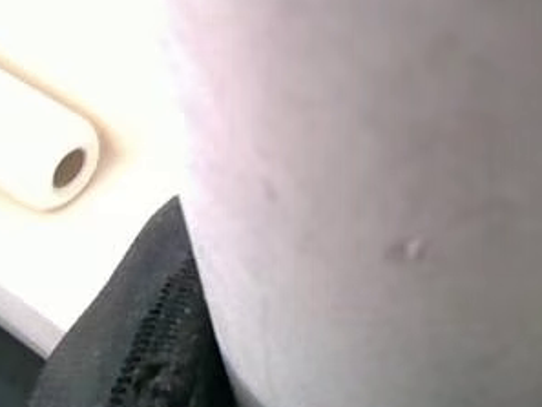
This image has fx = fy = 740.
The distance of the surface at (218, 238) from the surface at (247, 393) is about 18 millimetres.
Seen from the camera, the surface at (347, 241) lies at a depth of 50 millimetres.
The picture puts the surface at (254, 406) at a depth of 67 millimetres.
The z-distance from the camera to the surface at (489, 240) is 48 millimetres.
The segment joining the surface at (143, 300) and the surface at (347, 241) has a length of 26 millimetres.
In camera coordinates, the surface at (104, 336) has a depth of 66 millimetres.
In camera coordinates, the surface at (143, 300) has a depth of 68 millimetres.
